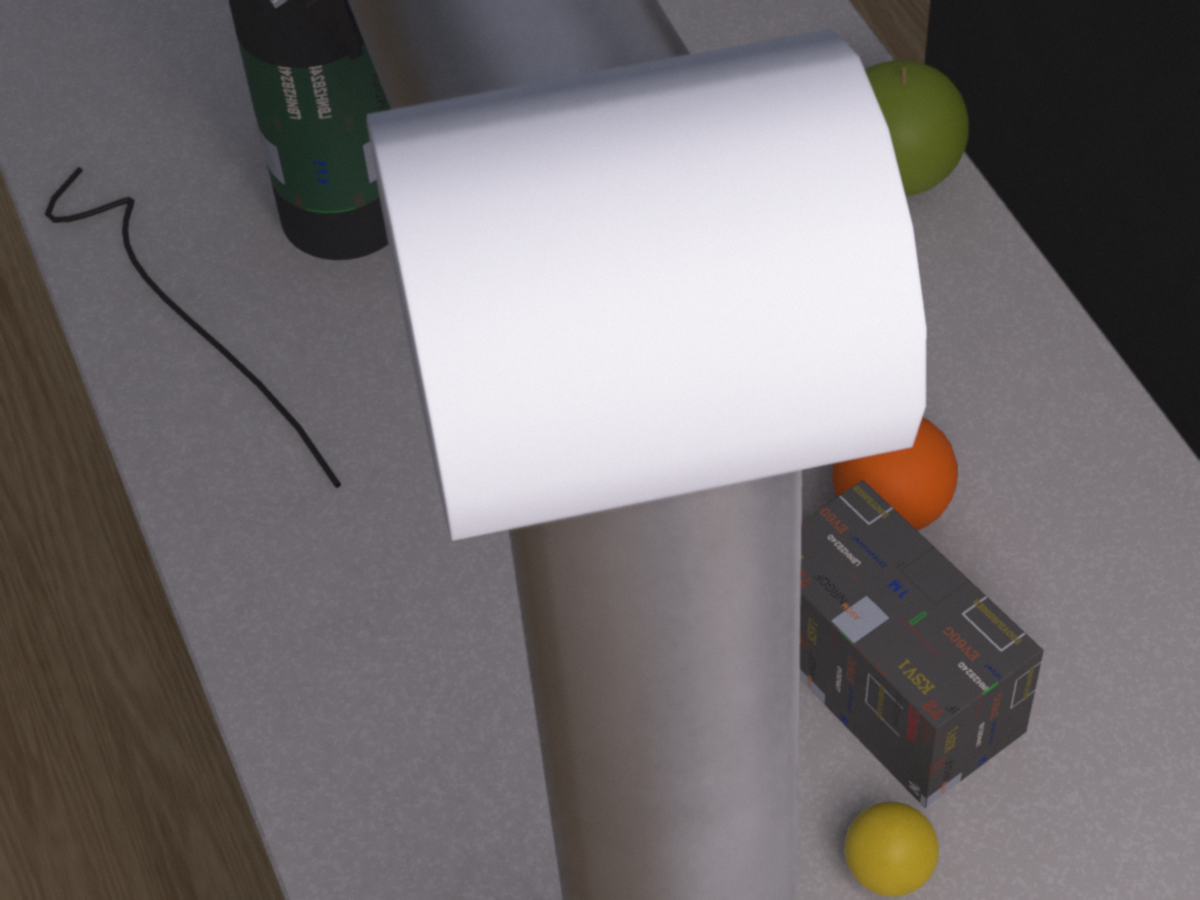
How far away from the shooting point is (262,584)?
1160 mm

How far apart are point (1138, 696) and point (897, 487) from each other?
154 mm

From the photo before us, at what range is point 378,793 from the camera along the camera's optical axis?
3.560ft

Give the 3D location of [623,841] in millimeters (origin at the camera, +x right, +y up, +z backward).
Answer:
(6, -100, -580)

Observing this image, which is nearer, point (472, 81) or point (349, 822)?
point (472, 81)

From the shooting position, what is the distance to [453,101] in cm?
45.4

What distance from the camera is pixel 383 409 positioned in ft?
4.02

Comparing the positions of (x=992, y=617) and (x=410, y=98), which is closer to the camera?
(x=410, y=98)

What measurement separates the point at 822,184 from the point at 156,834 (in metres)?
1.73

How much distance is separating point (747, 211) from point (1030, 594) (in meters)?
0.74

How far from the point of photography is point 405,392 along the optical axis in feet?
4.04

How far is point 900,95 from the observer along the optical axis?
1250 millimetres

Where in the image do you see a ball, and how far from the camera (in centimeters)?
(891, 849), 101.1 centimeters

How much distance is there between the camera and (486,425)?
0.43 m

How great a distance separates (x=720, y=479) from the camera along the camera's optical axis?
18.11 inches

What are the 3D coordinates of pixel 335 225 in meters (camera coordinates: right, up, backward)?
(-0.148, 0.126, -1.267)

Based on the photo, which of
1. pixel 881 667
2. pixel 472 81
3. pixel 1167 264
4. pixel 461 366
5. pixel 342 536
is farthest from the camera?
pixel 1167 264
